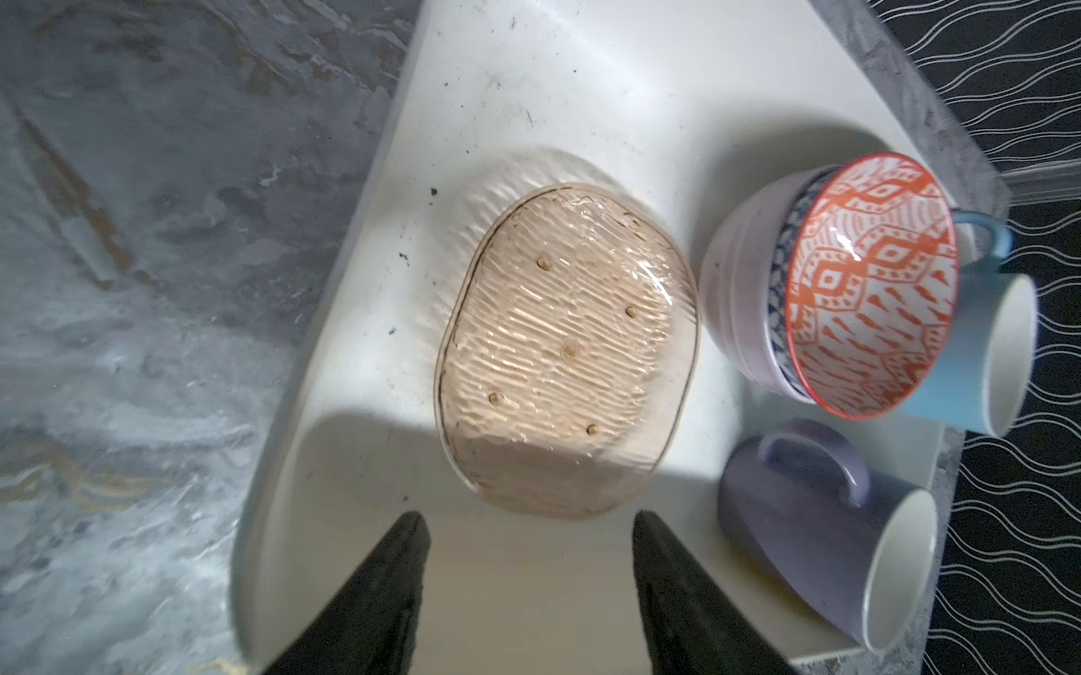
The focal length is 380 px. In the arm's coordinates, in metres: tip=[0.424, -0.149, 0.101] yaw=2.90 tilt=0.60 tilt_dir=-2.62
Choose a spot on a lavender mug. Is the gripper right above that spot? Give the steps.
Lavender mug: pixel (831, 523)
Going straight down, the gripper lands at: (440, 425)
Offset right in the image ≈ 0.198 m
Offset up in the image ≈ -0.063 m
Image right, in the arm's axes = (cos(yaw), sin(yaw)) = (cos(2.90), sin(2.90)) = (-0.971, 0.239)
Image up, in the arm's axes = (-sin(yaw), cos(yaw)) = (-0.239, -0.971)
Move = offset right × image right + offset up × image up = 0.198 × (-0.971, 0.239) + (-0.063) × (-0.239, -0.971) = (-0.177, 0.108) m
Target = tip + move = (0.424, -0.149) + (-0.177, 0.108) = (0.247, -0.041) m
Distance to move = √((-0.177)² + 0.108²) = 0.207 m
Lined up (within 0.02 m)? 0.207 ≥ 0.02, so no
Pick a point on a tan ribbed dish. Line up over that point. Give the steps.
Tan ribbed dish: pixel (568, 352)
Going straight down, the gripper lands at: (440, 425)
Offset right in the image ≈ 0.068 m
Offset up in the image ≈ 0.027 m
Image right, in the arm's axes = (cos(yaw), sin(yaw)) = (cos(2.90), sin(2.90)) = (-0.971, 0.239)
Image up, in the arm's axes = (-sin(yaw), cos(yaw)) = (-0.239, -0.971)
Move = offset right × image right + offset up × image up = 0.068 × (-0.971, 0.239) + 0.027 × (-0.239, -0.971) = (-0.072, -0.010) m
Target = tip + move = (0.424, -0.149) + (-0.072, -0.010) = (0.352, -0.159) m
Distance to move = √((-0.072)² + (-0.010)²) = 0.073 m
Lined up before moving (within 0.02 m)? 0.073 ≥ 0.02, so no
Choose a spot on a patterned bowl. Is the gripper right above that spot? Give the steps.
Patterned bowl: pixel (872, 265)
Going straight down, the gripper lands at: (440, 425)
Offset right in the image ≈ 0.236 m
Offset up in the image ≈ 0.071 m
Image right, in the arm's axes = (cos(yaw), sin(yaw)) = (cos(2.90), sin(2.90)) = (-0.971, 0.239)
Image up, in the arm's axes = (-sin(yaw), cos(yaw)) = (-0.239, -0.971)
Move = offset right × image right + offset up × image up = 0.236 × (-0.971, 0.239) + 0.071 × (-0.239, -0.971) = (-0.246, -0.013) m
Target = tip + move = (0.424, -0.149) + (-0.246, -0.013) = (0.178, -0.162) m
Distance to move = √((-0.246)² + (-0.013)²) = 0.246 m
Lined up (within 0.02 m)? 0.246 ≥ 0.02, so no
